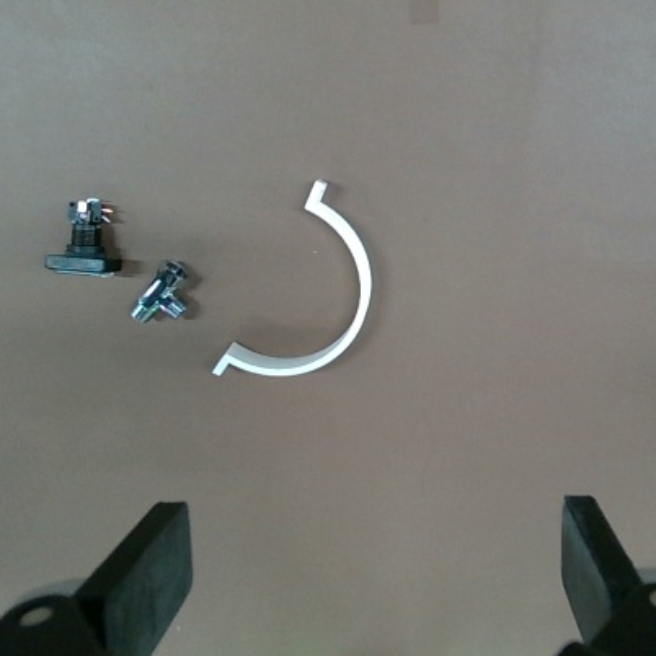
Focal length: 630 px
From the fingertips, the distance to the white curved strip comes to 430 mm.
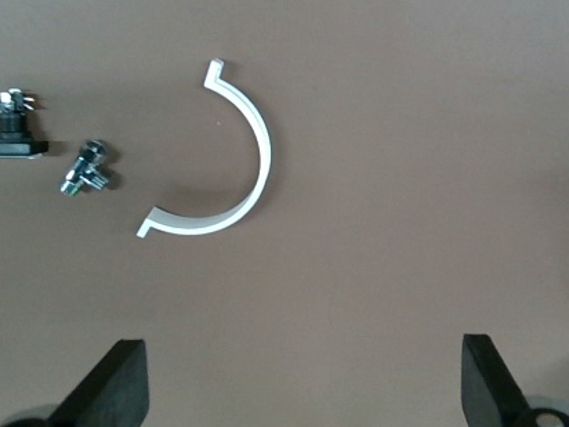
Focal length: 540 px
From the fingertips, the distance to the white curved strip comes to 418 mm.
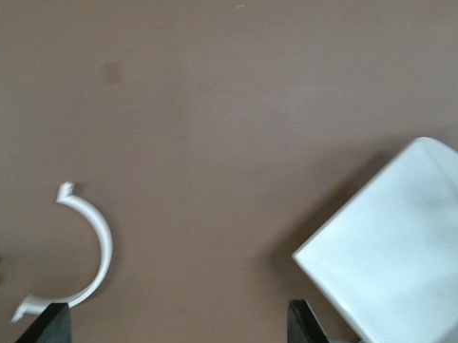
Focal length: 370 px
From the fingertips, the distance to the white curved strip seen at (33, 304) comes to 429 mm.
